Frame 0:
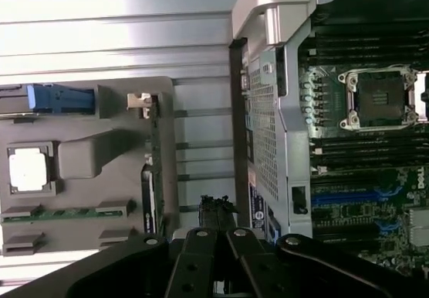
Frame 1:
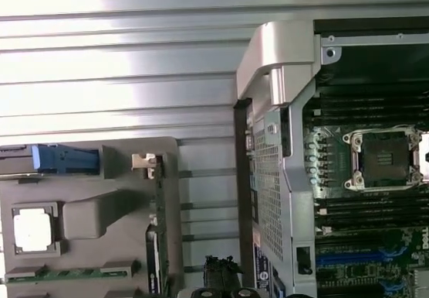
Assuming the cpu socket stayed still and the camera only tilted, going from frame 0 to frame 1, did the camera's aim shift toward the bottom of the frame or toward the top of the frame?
toward the top of the frame
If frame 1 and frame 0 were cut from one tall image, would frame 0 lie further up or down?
down
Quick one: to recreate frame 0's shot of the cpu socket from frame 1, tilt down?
yes
